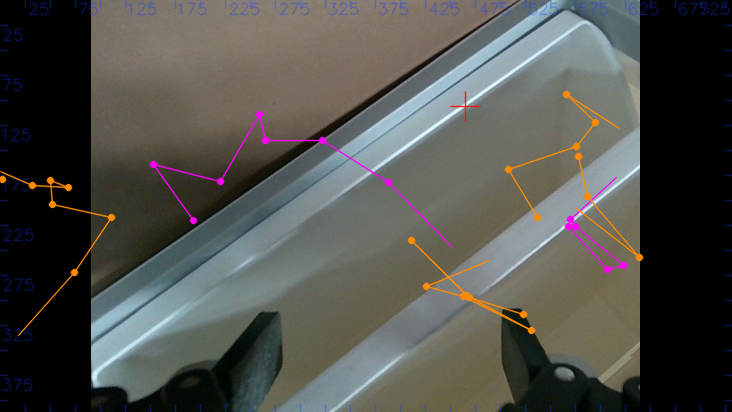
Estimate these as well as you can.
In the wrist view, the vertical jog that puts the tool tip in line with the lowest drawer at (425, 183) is 5.1cm up.
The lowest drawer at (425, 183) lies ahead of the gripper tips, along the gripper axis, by 3.5cm.
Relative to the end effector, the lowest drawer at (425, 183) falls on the right.
